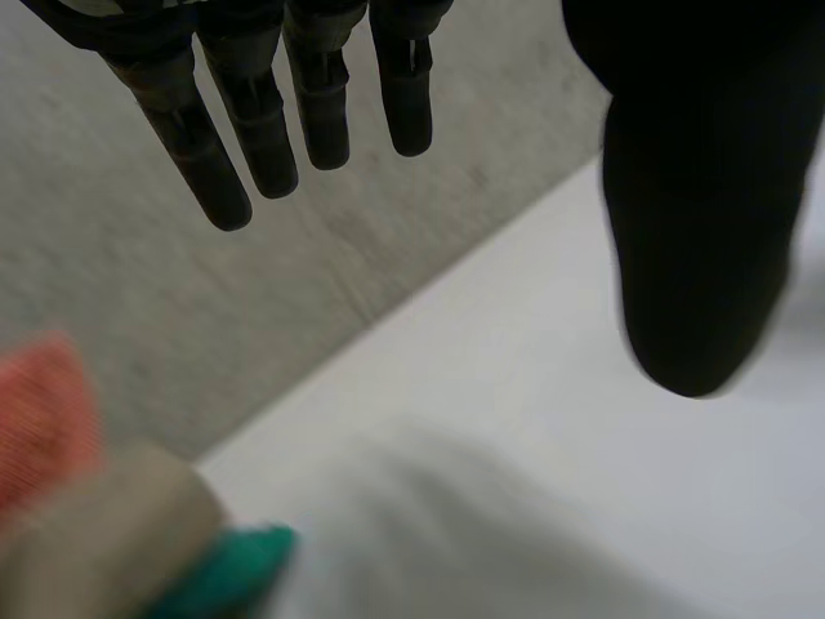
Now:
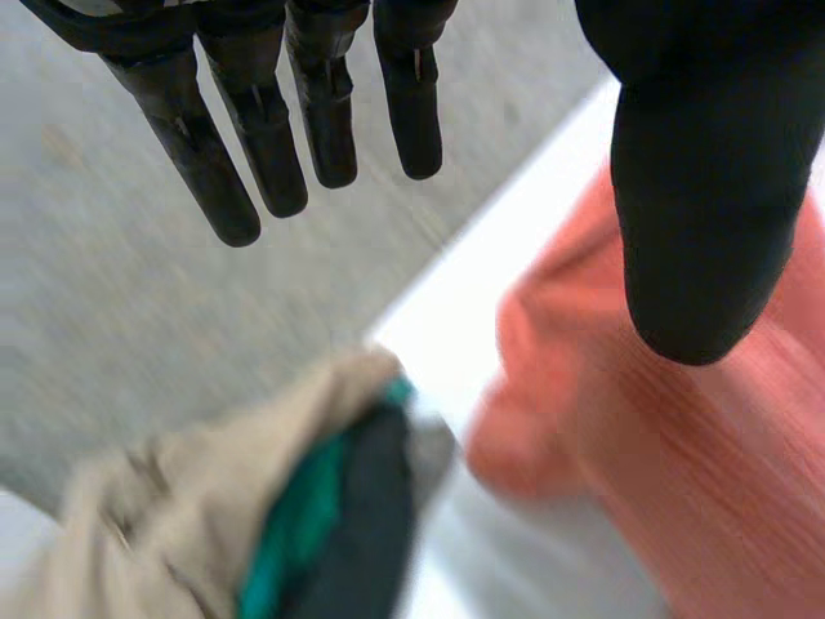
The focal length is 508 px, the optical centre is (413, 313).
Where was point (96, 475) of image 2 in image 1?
out of view
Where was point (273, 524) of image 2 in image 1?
out of view
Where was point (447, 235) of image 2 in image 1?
[383, 309]
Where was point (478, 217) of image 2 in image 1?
[425, 292]
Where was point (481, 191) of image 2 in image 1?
[433, 261]
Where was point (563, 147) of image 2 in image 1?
[539, 226]
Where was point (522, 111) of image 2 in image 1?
[493, 178]
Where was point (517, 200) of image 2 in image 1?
[479, 278]
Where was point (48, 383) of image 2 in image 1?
out of view
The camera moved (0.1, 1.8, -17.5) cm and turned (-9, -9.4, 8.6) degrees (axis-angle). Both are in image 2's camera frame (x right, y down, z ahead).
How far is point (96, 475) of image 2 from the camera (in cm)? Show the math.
Match in image 1: out of view, so can't triangulate
Depth ≈ 29.4 cm
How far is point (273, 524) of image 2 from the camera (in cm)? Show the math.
Match in image 1: out of view, so can't triangulate
Depth ≈ 26.5 cm
